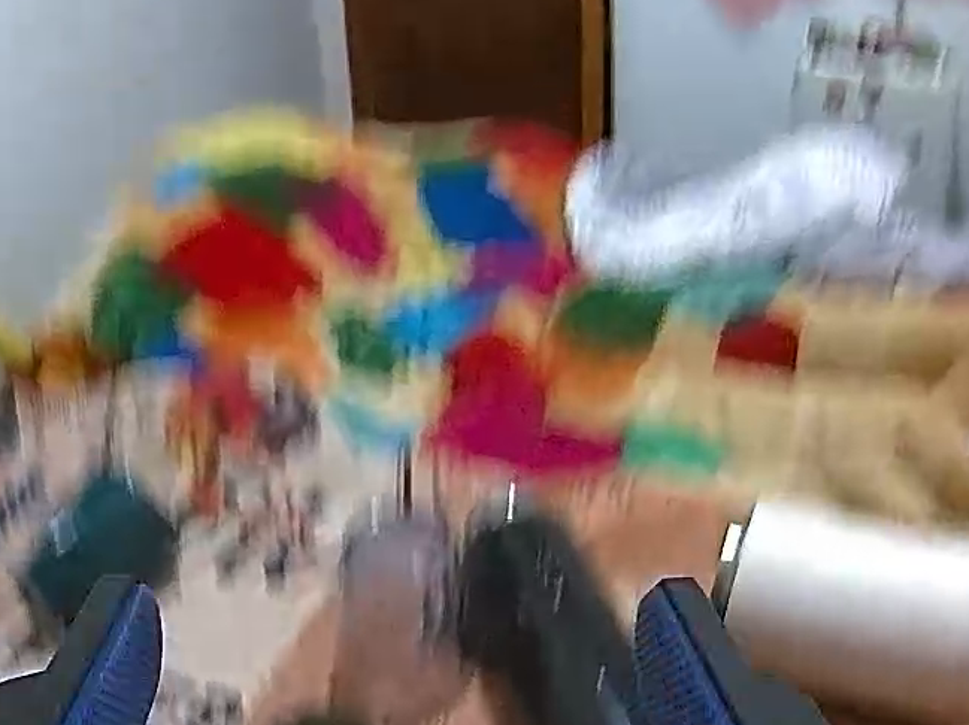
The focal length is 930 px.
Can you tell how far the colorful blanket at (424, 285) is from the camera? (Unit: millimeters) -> 1063 millimeters
